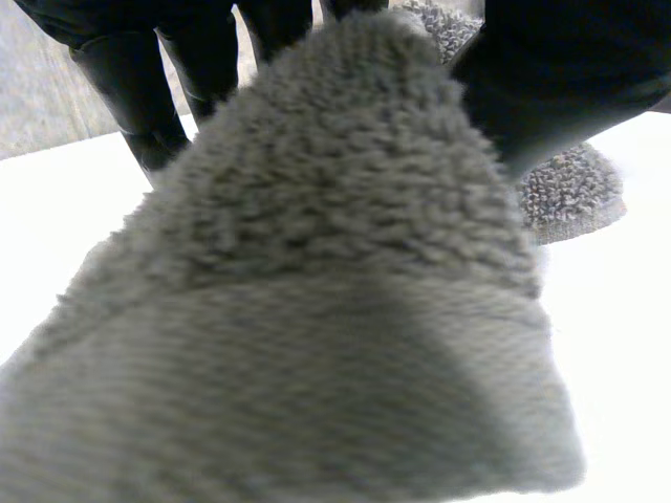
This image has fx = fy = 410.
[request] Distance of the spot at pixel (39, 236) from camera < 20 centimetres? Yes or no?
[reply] No.
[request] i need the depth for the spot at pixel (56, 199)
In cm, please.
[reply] 45.3 centimetres.
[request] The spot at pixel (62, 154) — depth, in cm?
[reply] 58.2 centimetres.
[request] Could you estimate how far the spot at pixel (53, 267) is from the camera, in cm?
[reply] 32.9 centimetres.
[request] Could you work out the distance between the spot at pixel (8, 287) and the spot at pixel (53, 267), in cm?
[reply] 3.2 centimetres.
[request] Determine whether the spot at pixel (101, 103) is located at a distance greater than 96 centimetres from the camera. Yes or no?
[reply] No.
